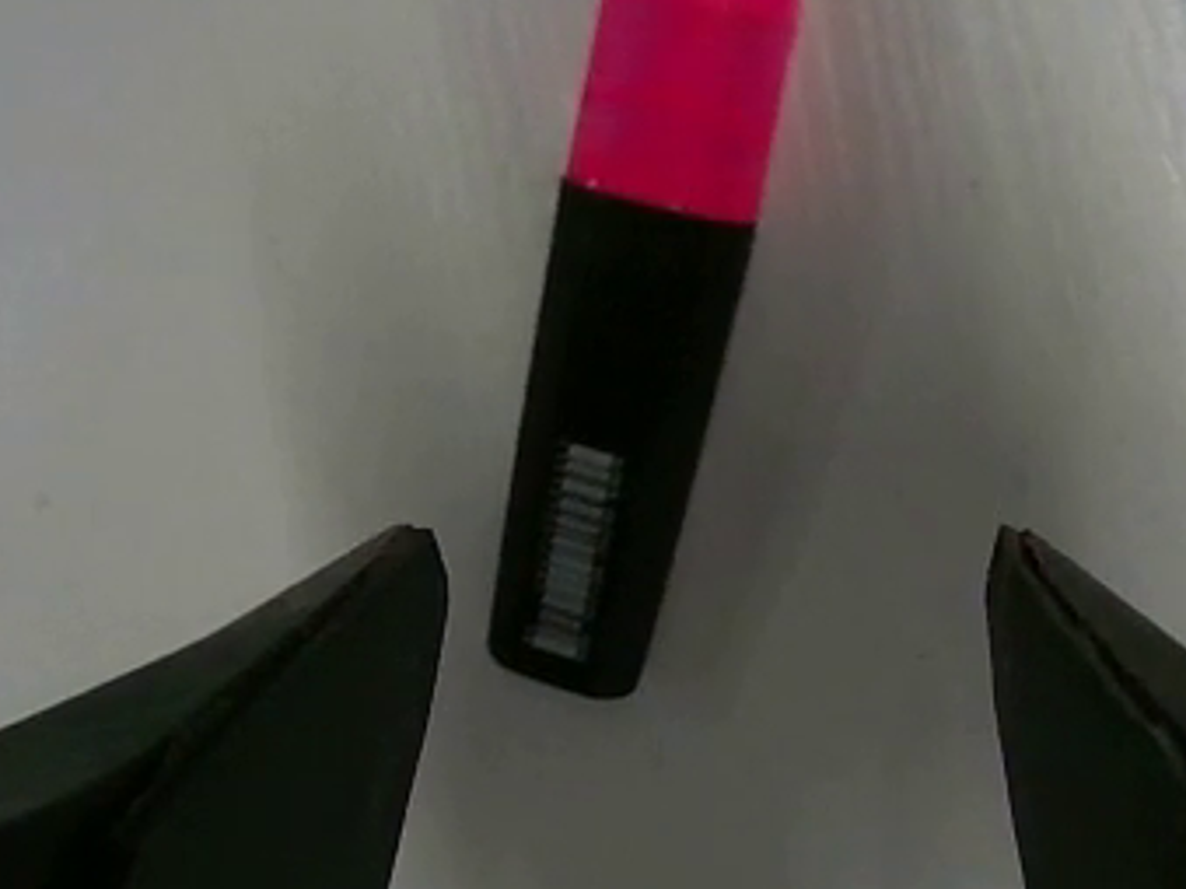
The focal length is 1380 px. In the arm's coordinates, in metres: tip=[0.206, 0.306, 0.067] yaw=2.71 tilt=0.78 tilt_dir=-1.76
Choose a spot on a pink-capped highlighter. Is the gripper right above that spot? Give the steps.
Pink-capped highlighter: pixel (694, 36)
Spot straight below the gripper: (807, 480)
Offset right in the image ~ -0.011 m
Offset up in the image ~ 0.060 m
Image right, in the arm's axes = (cos(yaw), sin(yaw)) = (cos(2.71), sin(2.71)) = (-0.908, 0.418)
Image up, in the arm's axes = (-sin(yaw), cos(yaw)) = (-0.418, -0.908)
Move = offset right * image right + offset up * image up = -0.011 * (-0.908, 0.418) + 0.060 * (-0.418, -0.908) = (-0.015, -0.059) m
Goal = tip + move = (0.206, 0.306) + (-0.015, -0.059) = (0.191, 0.247) m
Distance to move = sqrt((-0.015)**2 + (-0.059)**2) = 0.061 m
Lined up (within 0.02 m)? 0.061 >= 0.02, so no
